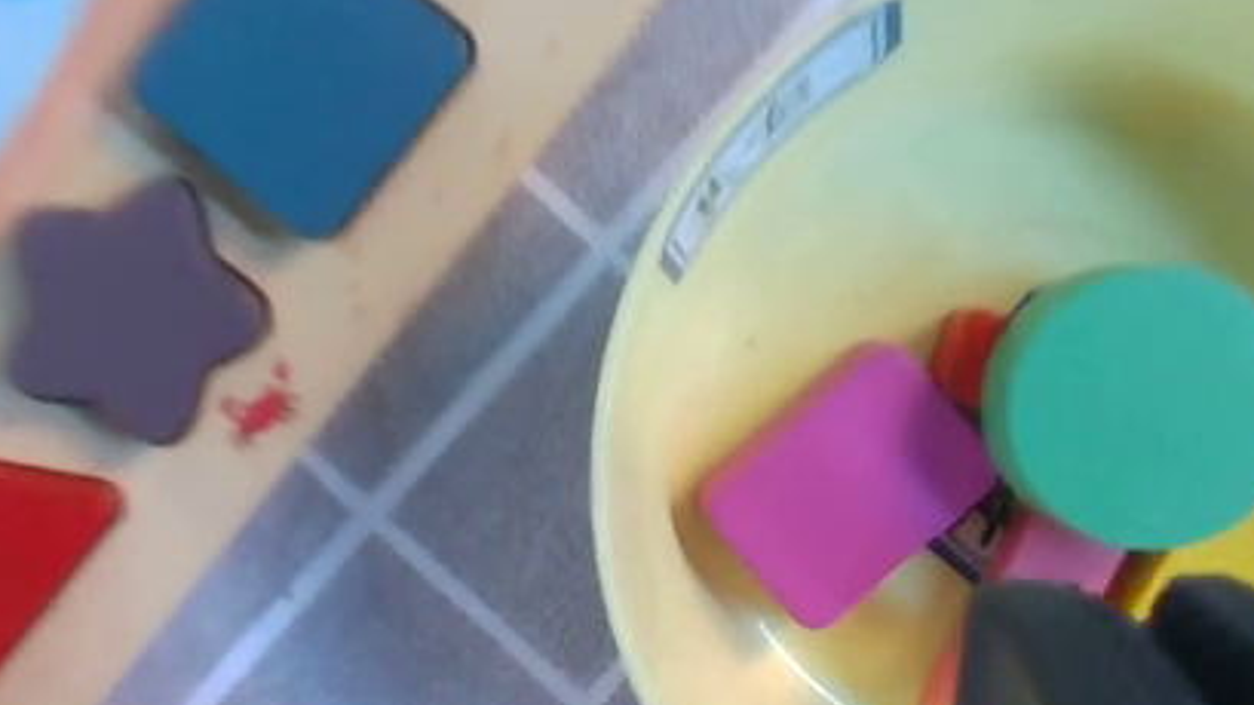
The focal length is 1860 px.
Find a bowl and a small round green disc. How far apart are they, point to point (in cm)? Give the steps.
Bowl: pixel (1123, 81), depth ≈ 23.2 cm
Small round green disc: pixel (1142, 400), depth ≈ 22.0 cm
Gap in the image plane ≈ 3.9 cm
Depth gap = 23.2 − 22.0 = 1.2 cm
Straight-line distance = √(gap in the image plane² + depth gap²) = √(3.9² + 1.2²) = 4.1 cm
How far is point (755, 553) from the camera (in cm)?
23.6
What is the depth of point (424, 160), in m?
0.247
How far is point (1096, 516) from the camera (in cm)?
22.1
